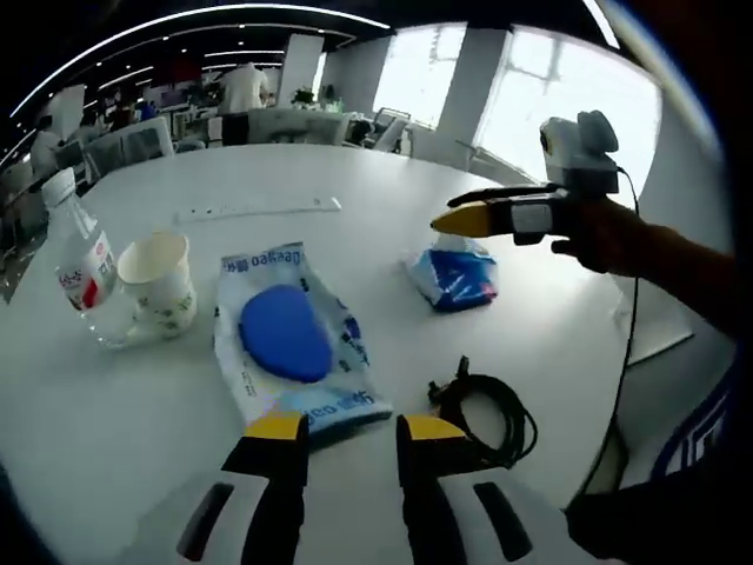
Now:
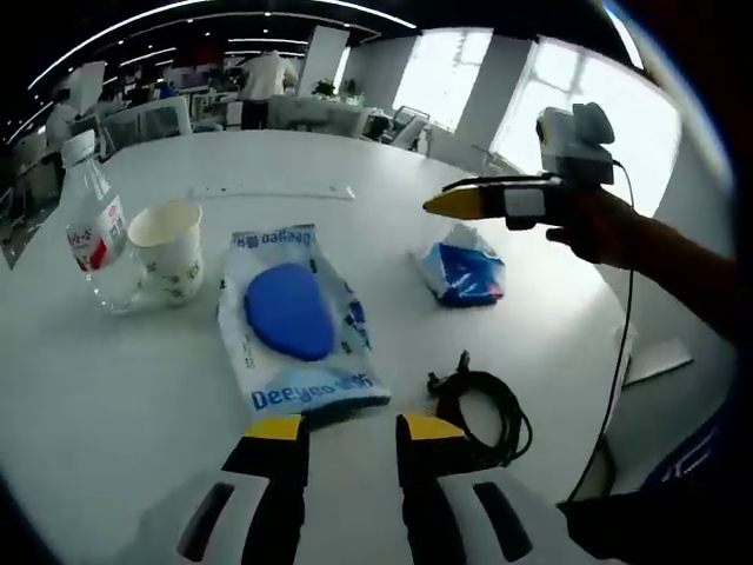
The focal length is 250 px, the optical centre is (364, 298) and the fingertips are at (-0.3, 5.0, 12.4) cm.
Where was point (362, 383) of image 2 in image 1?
[364, 400]
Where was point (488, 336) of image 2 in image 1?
[485, 336]
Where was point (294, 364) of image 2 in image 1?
[294, 387]
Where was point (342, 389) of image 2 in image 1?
[344, 409]
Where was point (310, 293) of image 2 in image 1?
[303, 313]
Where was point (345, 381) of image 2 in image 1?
[346, 401]
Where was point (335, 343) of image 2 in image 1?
[333, 362]
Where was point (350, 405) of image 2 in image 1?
[352, 423]
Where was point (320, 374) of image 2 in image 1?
[321, 395]
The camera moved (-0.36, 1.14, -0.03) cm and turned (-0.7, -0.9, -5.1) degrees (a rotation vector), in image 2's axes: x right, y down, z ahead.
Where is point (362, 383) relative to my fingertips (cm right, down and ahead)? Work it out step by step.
In image 1: (364, 400)
Lens distortion: too large to triangulate
Depth ≈ 18.6 cm
Right of the camera ≈ -0.1 cm
Down from the camera ≈ 6.5 cm
Offset = (right, down, depth) - fingertips = (-0.1, 6.5, 18.6) - (-0.3, 5.0, 12.4) = (0.2, 1.5, 6.2) cm
Between the fingers? no
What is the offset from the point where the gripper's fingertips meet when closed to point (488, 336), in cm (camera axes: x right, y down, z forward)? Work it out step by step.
In image 1: (485, 336)
Lens distortion: small
Corrected for the turn = (485, 336) rotated by (0.7, 0.9, 5.1) degrees = (486, 344)
Parallax in y = 344 - 336 = 8 px, too small to triangulate
Depth ≈ 27.2 cm
Right of the camera ≈ 14.9 cm
Down from the camera ≈ 4.4 cm
Offset = (right, down, depth) - fingertips = (14.9, 4.4, 27.2) - (-0.3, 5.0, 12.4) = (15.2, -0.6, 14.8) cm
Between the fingers? no
